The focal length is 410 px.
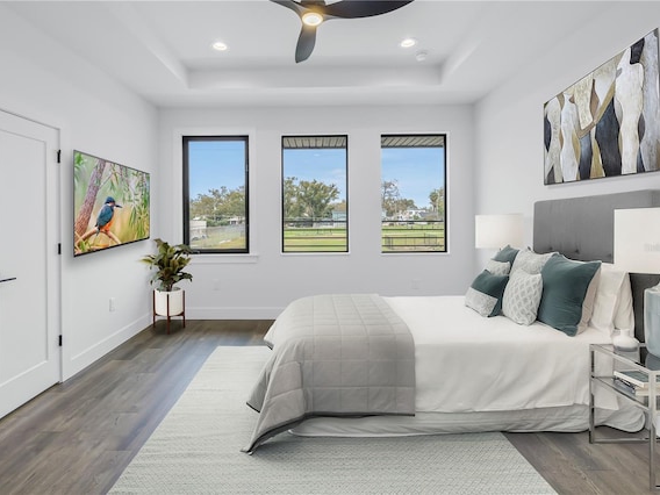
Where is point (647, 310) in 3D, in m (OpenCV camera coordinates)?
(1.58, 0.32, 2.13)

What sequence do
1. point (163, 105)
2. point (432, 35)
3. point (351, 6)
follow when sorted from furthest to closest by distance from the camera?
1. point (163, 105)
2. point (432, 35)
3. point (351, 6)

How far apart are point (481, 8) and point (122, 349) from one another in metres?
4.40

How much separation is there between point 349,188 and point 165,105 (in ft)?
8.14

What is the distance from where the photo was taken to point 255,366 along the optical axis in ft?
11.6

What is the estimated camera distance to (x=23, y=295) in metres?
2.82

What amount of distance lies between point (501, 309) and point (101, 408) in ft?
9.16

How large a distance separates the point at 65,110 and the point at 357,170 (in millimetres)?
3179

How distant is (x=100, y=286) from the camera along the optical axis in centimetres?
382

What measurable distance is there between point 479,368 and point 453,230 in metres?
3.17

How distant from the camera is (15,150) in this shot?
271 centimetres

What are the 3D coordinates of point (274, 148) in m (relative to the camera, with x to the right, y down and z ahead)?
(-0.70, -1.26, 5.21)

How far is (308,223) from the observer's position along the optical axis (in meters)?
5.41

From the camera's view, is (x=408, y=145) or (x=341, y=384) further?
(x=408, y=145)

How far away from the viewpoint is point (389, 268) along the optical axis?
532 cm

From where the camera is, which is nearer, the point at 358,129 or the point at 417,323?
the point at 417,323

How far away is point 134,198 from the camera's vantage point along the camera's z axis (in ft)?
14.2

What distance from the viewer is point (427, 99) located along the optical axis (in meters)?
4.96

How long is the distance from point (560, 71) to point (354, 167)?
2430 mm

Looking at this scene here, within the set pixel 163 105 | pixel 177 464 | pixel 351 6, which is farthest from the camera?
pixel 163 105

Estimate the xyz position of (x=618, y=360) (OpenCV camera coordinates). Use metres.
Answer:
(1.50, 0.59, 2.22)

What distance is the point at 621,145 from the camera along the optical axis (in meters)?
2.73

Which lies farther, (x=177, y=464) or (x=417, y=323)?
(x=417, y=323)
